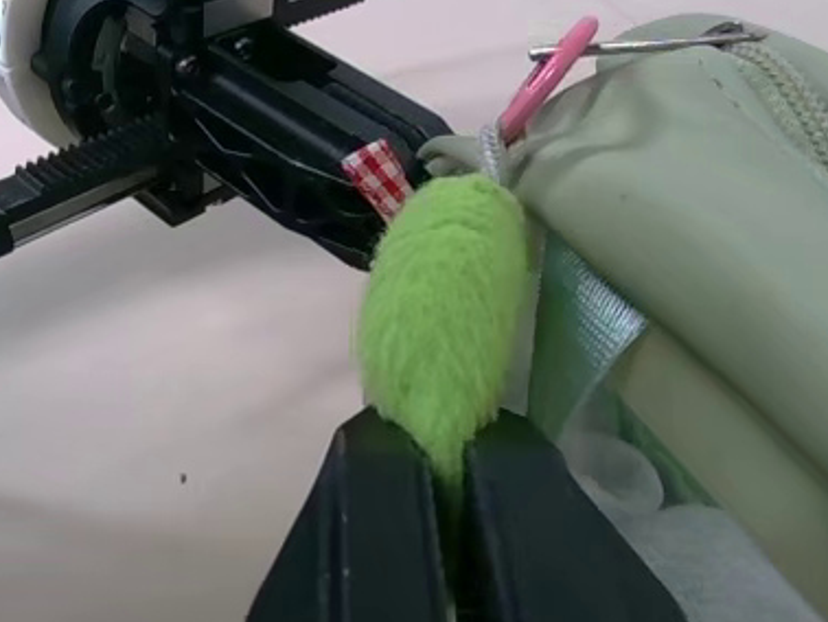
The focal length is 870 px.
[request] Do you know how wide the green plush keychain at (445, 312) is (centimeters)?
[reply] Something like 1.7 cm.
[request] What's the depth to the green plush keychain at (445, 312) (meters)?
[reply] Maybe 0.089 m.
